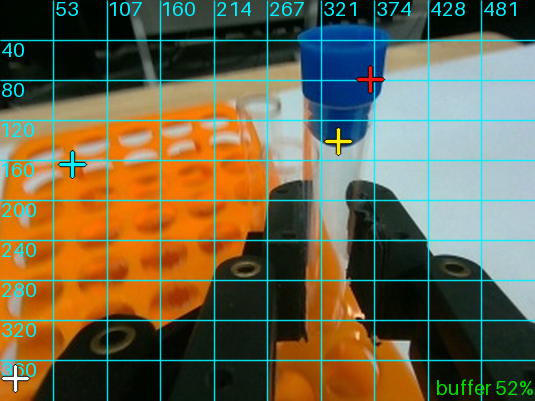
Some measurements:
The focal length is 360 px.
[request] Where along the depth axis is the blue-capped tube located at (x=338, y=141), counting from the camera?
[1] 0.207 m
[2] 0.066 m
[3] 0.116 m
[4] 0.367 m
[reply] 2
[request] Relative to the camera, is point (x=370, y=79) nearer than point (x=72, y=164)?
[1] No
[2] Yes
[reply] 2
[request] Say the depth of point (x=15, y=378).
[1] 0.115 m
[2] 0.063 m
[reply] 1
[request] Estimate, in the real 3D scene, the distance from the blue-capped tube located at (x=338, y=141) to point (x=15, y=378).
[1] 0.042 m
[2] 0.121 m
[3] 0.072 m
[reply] 2
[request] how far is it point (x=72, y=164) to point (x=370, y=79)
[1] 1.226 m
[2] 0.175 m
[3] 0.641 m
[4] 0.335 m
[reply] 2
